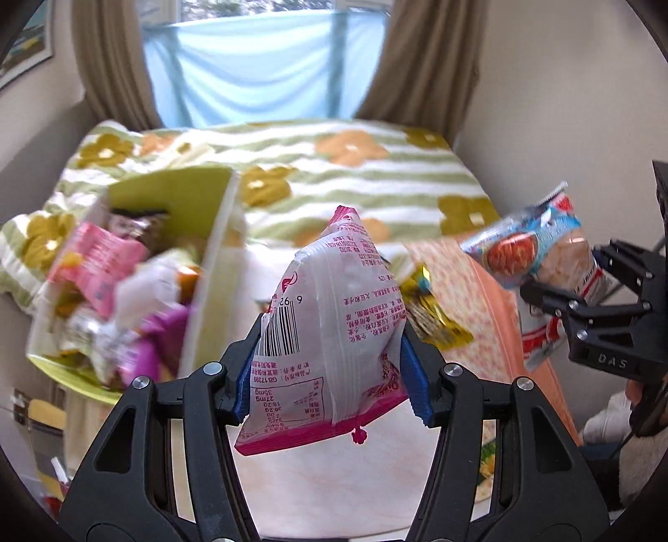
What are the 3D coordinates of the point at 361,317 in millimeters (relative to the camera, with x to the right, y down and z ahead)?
(10, 22, 93)

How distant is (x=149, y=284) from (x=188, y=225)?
16.8 cm

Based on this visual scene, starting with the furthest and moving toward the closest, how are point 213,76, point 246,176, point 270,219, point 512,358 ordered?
point 213,76
point 246,176
point 270,219
point 512,358

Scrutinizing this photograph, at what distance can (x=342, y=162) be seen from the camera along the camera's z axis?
0.904m

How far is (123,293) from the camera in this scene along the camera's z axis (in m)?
0.217

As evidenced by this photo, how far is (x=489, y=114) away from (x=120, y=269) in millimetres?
1428

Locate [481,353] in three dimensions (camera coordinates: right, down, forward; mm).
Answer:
(205, 132, 294)

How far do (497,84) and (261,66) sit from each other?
3.886 feet

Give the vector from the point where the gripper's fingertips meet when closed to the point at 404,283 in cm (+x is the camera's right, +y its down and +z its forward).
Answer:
(8.7, -0.4, 17.1)

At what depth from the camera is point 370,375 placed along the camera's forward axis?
0.307ft

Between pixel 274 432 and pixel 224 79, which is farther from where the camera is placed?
pixel 224 79

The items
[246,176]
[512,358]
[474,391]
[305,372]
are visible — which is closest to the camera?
[474,391]

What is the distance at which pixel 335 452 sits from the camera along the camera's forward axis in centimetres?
21.6

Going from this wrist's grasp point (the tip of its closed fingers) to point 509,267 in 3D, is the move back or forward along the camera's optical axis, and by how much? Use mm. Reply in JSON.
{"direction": "forward", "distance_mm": 29}

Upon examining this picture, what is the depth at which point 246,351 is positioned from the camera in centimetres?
8.9

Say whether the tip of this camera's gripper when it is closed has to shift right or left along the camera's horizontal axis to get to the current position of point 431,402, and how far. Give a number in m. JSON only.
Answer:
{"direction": "right", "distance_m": 0.031}

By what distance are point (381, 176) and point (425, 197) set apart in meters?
0.173

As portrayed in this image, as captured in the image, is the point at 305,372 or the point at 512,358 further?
the point at 512,358

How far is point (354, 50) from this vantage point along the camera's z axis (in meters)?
1.030

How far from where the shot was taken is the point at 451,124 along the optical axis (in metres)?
1.196

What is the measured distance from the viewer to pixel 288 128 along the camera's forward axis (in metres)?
1.029

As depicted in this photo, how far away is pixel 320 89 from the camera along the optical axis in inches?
46.13

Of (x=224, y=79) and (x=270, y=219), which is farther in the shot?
(x=224, y=79)

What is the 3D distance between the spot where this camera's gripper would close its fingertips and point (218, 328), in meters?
0.155

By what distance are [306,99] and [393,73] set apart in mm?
485

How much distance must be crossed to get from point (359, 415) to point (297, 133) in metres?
1.111

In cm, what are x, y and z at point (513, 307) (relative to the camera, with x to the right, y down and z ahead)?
(27.7, 7.6, 31.8)
